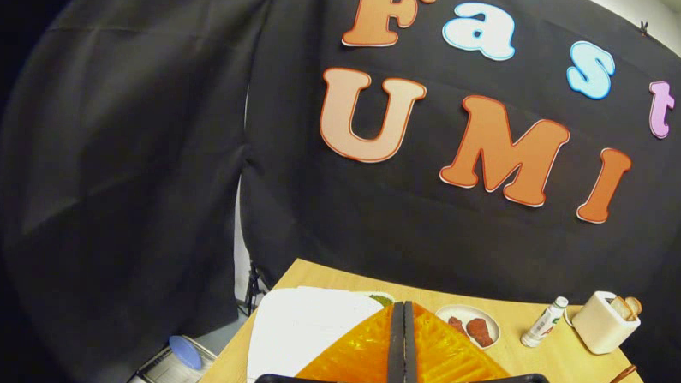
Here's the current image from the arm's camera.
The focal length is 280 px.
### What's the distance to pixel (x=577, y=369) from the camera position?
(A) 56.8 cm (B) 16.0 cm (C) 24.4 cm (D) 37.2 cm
D

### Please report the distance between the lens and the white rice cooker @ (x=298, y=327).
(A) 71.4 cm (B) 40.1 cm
B

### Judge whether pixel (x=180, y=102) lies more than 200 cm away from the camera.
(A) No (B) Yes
A

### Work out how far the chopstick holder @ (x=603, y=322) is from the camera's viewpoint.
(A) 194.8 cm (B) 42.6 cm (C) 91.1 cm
B

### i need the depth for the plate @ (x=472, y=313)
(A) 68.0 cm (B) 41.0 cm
A

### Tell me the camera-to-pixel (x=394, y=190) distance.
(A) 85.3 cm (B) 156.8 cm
A

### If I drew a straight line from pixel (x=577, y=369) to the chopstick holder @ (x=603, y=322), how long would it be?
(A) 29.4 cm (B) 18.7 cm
B

